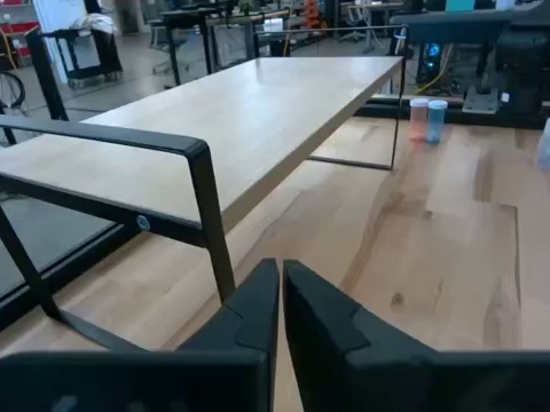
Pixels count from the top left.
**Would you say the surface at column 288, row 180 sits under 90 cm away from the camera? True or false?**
True.

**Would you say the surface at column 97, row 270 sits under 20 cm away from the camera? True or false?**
False.

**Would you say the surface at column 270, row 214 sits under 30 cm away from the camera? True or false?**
False.

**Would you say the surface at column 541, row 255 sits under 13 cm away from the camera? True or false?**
False.

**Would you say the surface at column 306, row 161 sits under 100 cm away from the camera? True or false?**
True.

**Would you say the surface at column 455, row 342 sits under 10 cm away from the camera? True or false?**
False.

